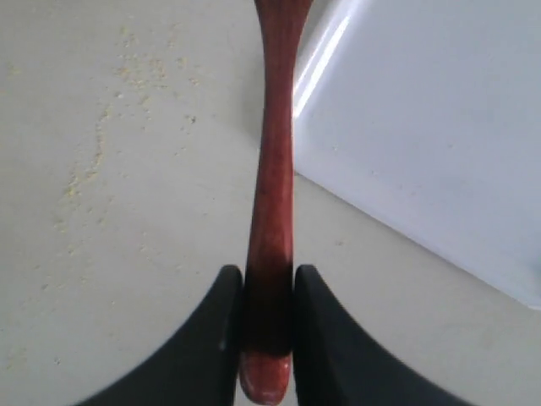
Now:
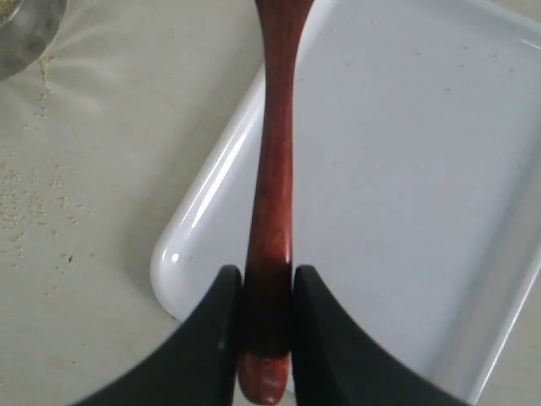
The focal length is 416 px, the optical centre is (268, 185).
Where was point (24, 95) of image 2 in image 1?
out of view
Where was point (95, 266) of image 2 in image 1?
[215, 132]
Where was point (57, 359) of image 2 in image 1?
[189, 218]
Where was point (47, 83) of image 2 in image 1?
out of view
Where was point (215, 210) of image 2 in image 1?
[334, 68]
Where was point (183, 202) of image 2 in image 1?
[297, 61]
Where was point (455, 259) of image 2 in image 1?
out of view
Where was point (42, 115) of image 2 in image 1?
out of view
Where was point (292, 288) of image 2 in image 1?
on the gripper
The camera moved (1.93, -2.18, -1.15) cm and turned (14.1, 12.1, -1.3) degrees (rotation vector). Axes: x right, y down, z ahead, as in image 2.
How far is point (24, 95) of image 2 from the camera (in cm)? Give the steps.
Same point in image 1: out of view, so can't triangulate
Depth: about 29.2 cm
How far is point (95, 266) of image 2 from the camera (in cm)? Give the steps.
Same point in image 1: (215, 132)
Lens distortion: small
Corrected for the turn = (215, 132) rotated by (-14.1, -12.1, 1.3) degrees = (122, 233)
Parallax in y = 233 - 266 = -33 px
Pixels from centre = 233 - 185 = 48 px
Depth = (focal length * move down - pixels from centre * move ahead) / parallax = (416 * (-2.18) - 48 * (-1.15)) / (-33) = (-906.88 - (-55.2)) / (-33) = -851.68 / (-33) = 25.8 cm
